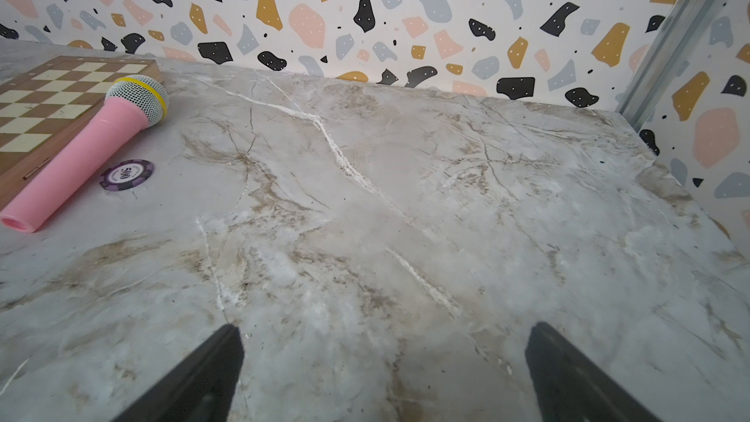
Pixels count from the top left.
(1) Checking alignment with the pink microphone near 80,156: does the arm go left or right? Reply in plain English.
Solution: Horizontally, the pink microphone near 80,156 is offset from the gripper to the left.
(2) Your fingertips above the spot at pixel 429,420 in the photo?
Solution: Yes.
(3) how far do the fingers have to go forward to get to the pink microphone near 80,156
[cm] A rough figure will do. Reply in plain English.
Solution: Moving straight along its axis, the tool tip reaches the level of the pink microphone near 80,156 after 16 cm.
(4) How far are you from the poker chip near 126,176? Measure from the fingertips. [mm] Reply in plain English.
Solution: The poker chip near 126,176 lies roughly 296 mm from the fingertips.
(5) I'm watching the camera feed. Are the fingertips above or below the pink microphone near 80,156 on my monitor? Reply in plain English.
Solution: The fingertips appear below the pink microphone near 80,156 in the photo.
